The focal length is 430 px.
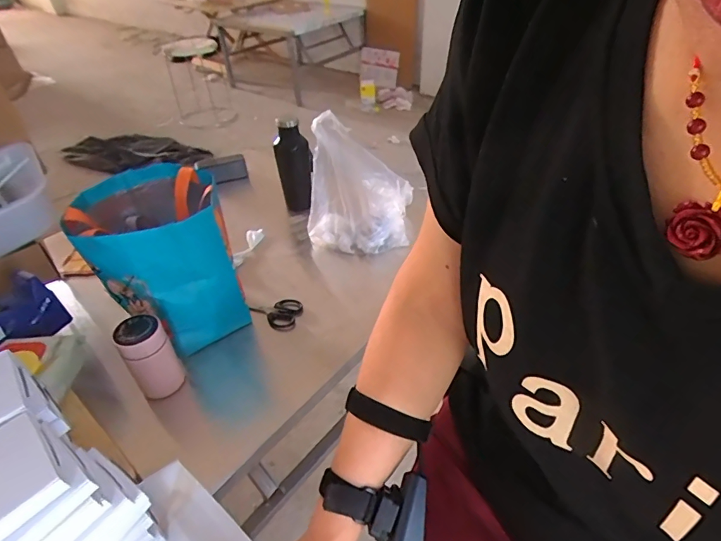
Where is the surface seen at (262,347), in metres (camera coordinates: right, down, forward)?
(-0.172, 0.135, 0.761)

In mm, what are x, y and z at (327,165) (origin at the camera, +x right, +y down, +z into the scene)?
(-69, -220, 905)

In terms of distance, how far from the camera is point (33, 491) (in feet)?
1.092

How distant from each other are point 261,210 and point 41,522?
0.966 meters

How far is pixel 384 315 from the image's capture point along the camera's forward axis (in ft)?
1.308

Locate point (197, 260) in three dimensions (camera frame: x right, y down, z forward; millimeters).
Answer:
(-245, -15, 653)

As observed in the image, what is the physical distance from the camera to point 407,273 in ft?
1.275

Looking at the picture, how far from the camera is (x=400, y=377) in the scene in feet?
1.252

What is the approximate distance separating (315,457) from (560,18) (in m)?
0.821

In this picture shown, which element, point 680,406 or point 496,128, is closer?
point 680,406

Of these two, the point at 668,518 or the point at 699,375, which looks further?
the point at 668,518

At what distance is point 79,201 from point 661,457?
76.4cm

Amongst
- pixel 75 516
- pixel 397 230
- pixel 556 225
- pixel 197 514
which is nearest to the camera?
pixel 556 225

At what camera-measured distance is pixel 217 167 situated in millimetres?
1202

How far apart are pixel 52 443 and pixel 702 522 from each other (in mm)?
472

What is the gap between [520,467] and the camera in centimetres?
39.1

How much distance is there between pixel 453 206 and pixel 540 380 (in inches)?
4.94

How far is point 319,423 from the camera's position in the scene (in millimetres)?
845

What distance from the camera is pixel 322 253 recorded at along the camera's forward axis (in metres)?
0.964

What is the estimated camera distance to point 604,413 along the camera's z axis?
0.240m

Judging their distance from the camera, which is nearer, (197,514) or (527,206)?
(527,206)

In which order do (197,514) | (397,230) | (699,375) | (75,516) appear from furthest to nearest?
(397,230) → (197,514) → (75,516) → (699,375)

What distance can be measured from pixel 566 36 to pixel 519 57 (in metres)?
0.024
